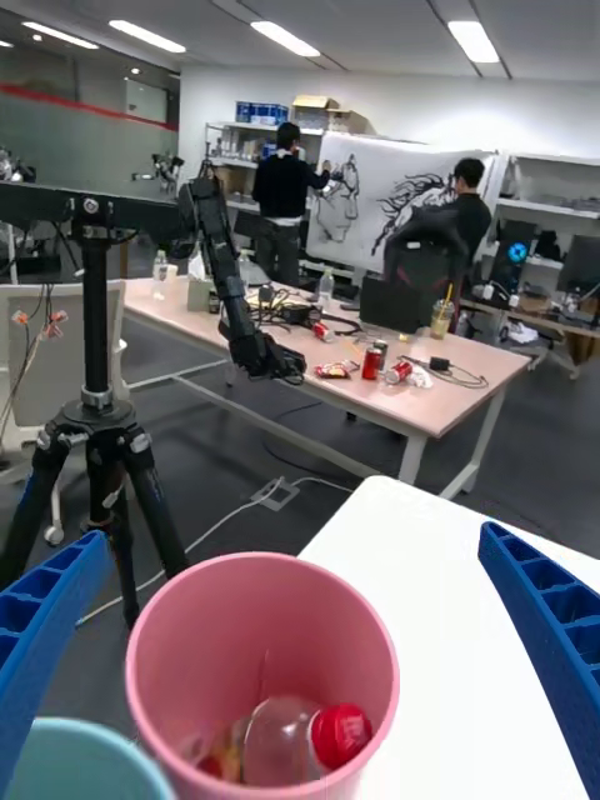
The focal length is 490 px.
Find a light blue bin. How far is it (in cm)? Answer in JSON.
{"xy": [61, 759], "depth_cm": 24.2}
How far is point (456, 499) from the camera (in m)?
2.388
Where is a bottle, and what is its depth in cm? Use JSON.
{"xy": [325, 288], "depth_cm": 243.4}
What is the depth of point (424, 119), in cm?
630.3
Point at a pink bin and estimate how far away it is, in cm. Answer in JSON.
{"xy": [206, 648], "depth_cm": 36.6}
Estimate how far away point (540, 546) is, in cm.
78.3
